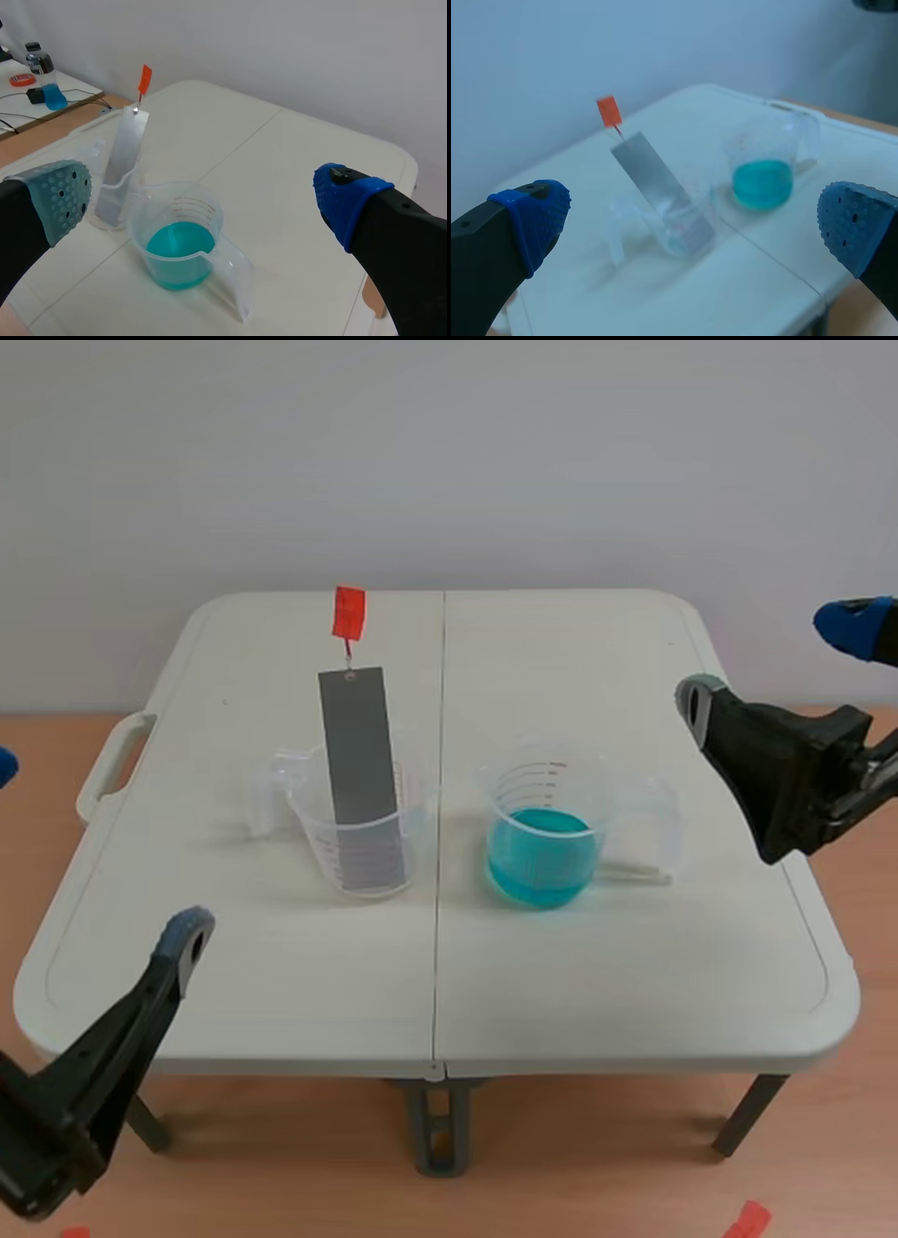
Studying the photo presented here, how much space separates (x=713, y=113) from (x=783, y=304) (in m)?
0.43

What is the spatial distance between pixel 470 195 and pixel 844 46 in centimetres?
129.3

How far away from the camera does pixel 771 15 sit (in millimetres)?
943

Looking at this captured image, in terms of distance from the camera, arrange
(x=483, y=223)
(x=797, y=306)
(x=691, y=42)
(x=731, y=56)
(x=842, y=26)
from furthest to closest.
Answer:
(x=842, y=26), (x=731, y=56), (x=691, y=42), (x=797, y=306), (x=483, y=223)

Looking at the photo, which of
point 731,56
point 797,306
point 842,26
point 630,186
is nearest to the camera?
point 797,306

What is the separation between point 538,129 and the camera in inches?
27.48

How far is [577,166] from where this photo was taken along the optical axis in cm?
59.4

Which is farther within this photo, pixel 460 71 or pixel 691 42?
pixel 691 42

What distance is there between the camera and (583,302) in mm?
340

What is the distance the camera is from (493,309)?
7.7cm

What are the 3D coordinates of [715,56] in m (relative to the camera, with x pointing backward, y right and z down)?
(-0.891, 0.112, -0.307)

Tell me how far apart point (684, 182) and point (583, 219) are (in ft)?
0.53

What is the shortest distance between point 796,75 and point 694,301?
992 mm

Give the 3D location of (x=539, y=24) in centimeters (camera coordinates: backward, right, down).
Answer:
(-63.0, -26.8, -28.5)

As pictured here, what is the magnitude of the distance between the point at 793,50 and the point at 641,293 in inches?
38.46

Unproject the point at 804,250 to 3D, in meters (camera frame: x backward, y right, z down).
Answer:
(-0.334, 0.138, 0.088)

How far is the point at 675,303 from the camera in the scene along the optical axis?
31.7 centimetres

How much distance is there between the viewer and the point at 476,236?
0.235 feet

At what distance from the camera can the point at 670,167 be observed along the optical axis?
1.717 ft

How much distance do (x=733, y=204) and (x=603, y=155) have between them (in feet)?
0.96

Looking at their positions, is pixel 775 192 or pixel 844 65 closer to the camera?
pixel 775 192

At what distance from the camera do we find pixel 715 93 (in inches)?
28.30

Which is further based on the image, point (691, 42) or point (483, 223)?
point (691, 42)
